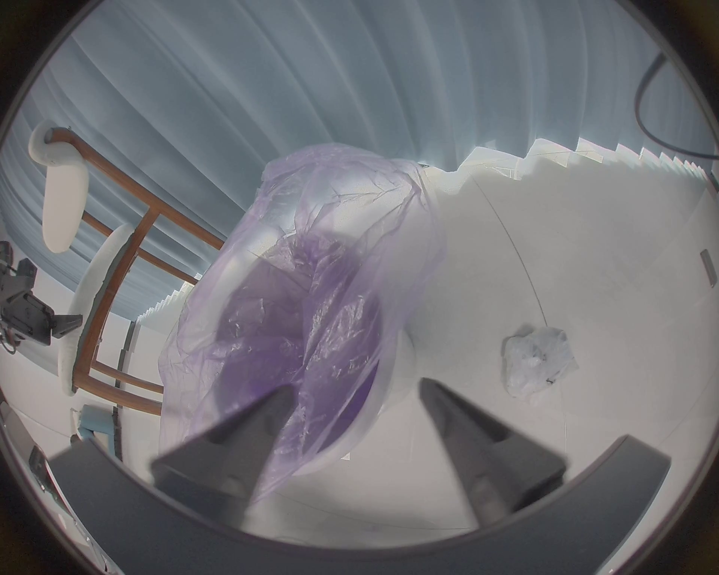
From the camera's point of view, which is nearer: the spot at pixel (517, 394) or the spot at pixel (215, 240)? the spot at pixel (517, 394)
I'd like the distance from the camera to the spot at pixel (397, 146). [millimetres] 411 millimetres
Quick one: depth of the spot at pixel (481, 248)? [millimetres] 356 millimetres
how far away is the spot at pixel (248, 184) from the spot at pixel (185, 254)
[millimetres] 541 millimetres
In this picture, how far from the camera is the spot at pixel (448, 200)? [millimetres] 443 millimetres
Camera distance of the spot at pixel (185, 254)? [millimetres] 691 millimetres
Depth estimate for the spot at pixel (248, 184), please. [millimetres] 473 millimetres
